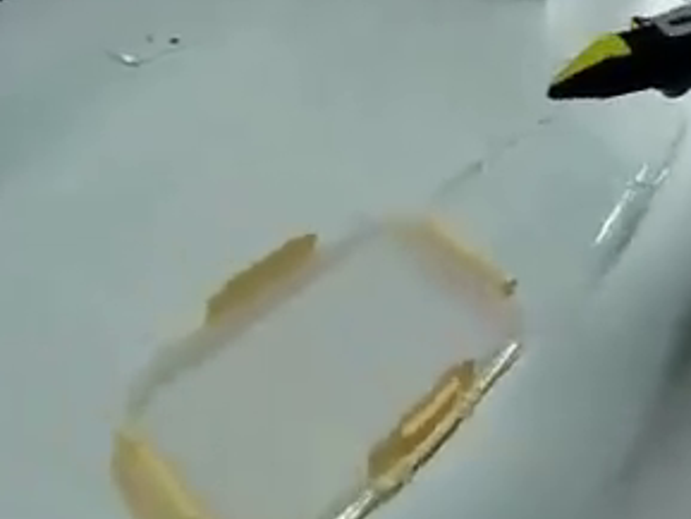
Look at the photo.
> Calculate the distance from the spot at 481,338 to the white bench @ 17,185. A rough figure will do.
Taking depth into account, the spot at 481,338 and the white bench @ 17,185 are 329 millimeters apart.
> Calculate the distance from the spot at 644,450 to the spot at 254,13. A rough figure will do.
Taking depth into account, the spot at 644,450 and the spot at 254,13 are 559 millimeters apart.
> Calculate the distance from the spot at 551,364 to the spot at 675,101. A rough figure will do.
Taking depth into account, the spot at 551,364 and the spot at 675,101 are 456 millimeters apart.
